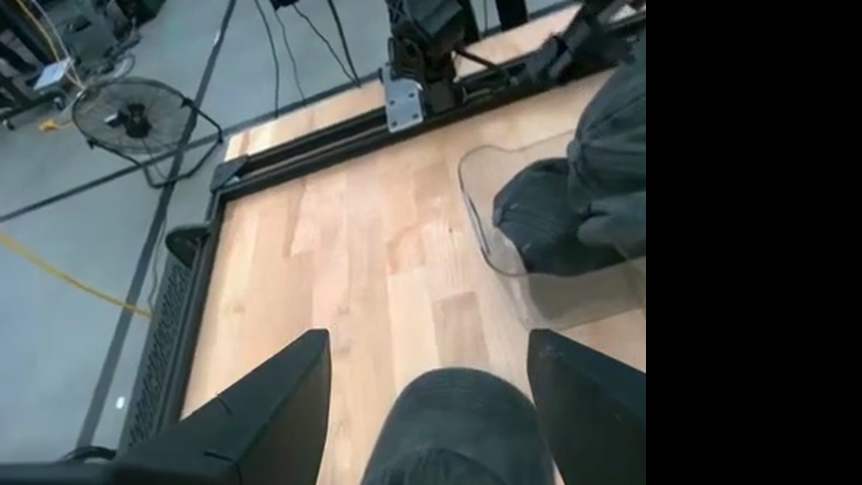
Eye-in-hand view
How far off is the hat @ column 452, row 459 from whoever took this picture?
39.2 centimeters
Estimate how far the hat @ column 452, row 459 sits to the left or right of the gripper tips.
4.8 centimeters to the right
